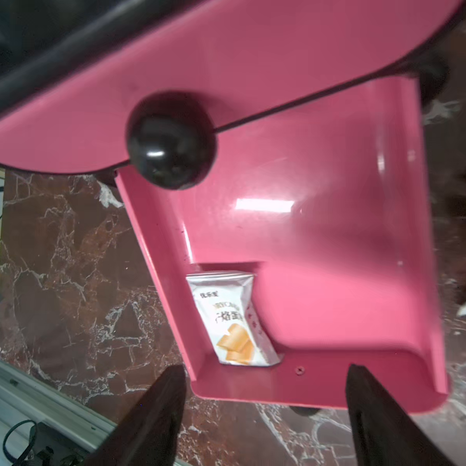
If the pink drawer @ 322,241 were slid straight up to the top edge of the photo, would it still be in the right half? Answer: yes
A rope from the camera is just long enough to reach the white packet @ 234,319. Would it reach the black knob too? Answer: yes
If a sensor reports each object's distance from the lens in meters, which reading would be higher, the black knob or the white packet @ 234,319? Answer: the white packet
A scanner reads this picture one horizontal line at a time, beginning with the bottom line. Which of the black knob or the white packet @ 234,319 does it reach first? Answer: the white packet
